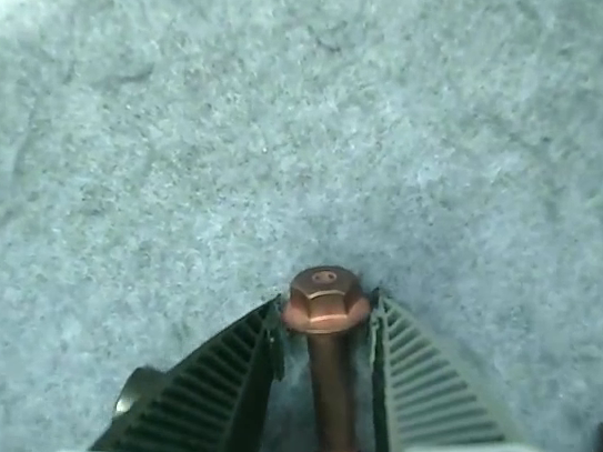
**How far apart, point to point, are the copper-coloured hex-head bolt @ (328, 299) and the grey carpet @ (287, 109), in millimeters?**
43 millimetres

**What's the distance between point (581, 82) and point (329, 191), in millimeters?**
58 millimetres

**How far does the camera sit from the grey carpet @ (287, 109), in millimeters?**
112 millimetres

